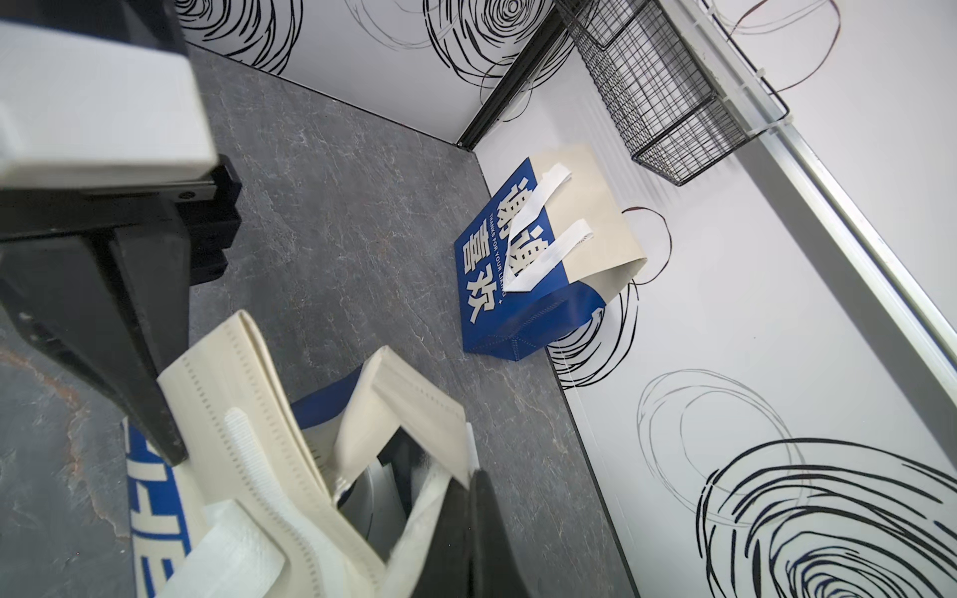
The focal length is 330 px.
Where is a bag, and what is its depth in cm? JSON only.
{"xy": [550, 254], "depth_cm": 40.1}
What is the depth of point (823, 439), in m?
0.40
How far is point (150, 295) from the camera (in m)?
0.11
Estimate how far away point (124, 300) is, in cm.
11.5
